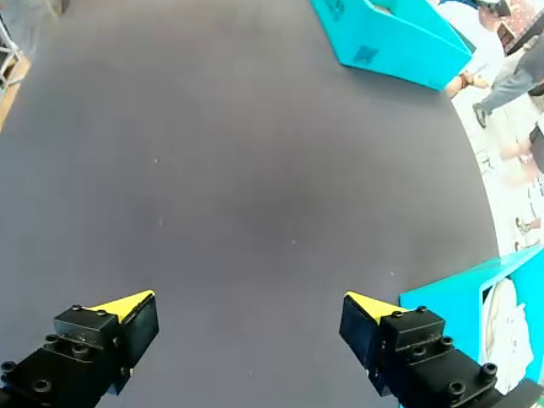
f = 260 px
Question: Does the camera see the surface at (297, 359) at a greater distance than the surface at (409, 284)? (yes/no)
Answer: no

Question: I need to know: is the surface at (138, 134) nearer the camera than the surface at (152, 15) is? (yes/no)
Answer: yes

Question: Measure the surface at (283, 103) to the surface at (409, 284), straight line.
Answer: approx. 32.6 cm

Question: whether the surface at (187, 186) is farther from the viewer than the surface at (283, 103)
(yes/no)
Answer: no

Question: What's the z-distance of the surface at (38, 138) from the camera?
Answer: approx. 26.9 cm

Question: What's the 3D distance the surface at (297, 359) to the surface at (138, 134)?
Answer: approx. 35.2 cm

